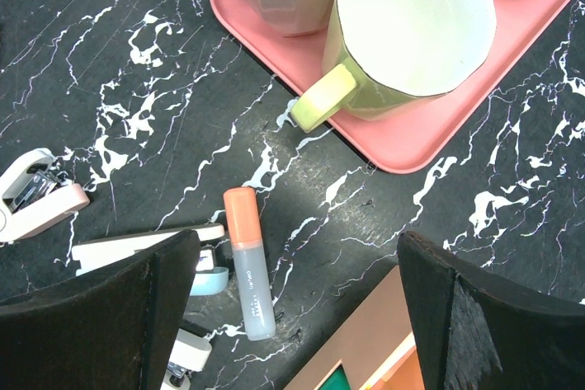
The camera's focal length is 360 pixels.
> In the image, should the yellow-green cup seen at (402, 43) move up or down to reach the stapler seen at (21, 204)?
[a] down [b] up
[a]
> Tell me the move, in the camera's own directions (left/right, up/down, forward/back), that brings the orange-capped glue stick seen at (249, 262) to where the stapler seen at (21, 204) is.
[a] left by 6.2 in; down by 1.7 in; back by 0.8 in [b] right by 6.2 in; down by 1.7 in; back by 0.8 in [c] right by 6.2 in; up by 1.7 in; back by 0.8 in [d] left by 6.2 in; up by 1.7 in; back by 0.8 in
[d]
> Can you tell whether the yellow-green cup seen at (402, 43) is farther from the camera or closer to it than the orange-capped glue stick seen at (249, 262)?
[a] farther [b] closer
[b]
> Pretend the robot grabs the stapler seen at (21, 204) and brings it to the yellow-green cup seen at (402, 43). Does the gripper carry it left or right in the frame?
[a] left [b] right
[b]
